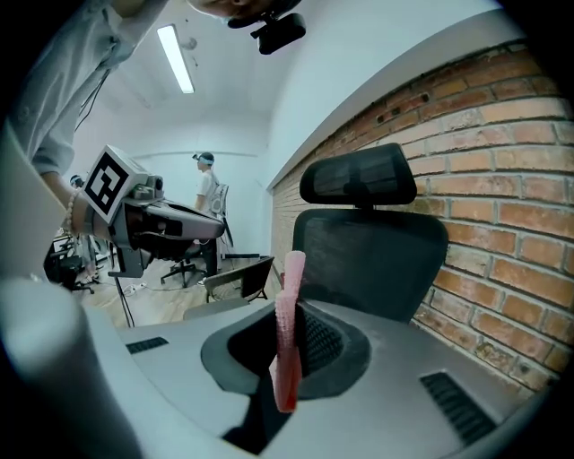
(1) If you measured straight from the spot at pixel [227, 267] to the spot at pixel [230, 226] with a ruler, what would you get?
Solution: approximately 0.84 m
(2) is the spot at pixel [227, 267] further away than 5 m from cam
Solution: no
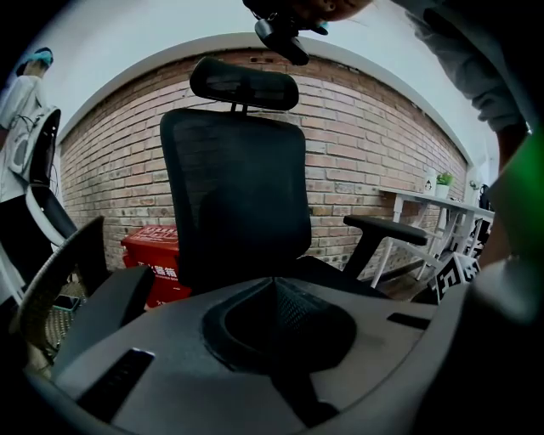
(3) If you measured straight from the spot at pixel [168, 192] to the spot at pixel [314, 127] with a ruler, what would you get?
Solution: approximately 0.76 m
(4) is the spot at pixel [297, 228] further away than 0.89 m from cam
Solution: no
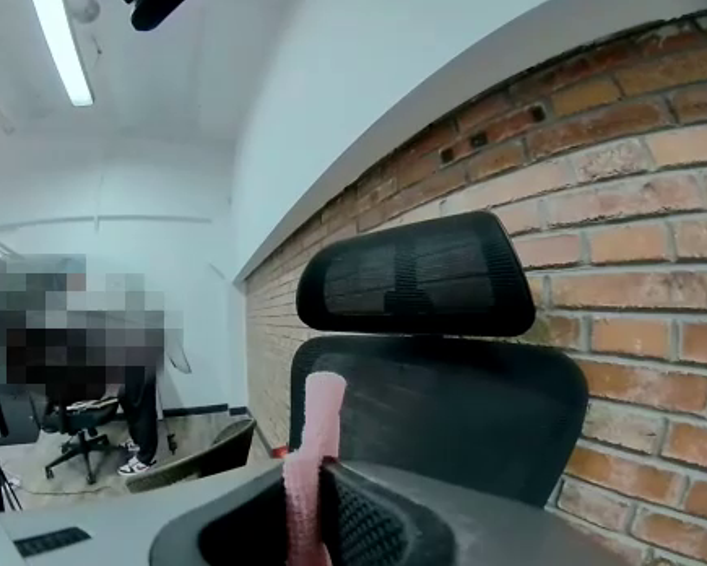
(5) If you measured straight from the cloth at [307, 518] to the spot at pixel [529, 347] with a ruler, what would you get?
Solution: approximately 0.38 m
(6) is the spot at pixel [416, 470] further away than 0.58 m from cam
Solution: no
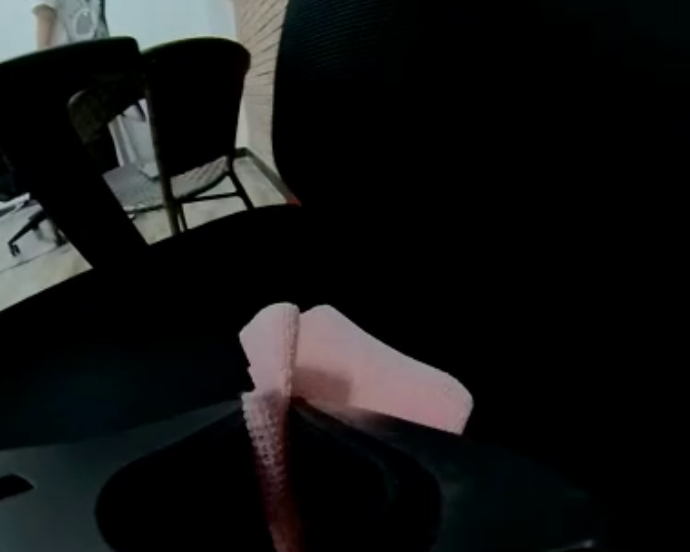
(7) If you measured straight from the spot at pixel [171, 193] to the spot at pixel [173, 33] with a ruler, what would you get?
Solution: approximately 2.19 m
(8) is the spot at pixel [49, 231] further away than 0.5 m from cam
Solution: yes
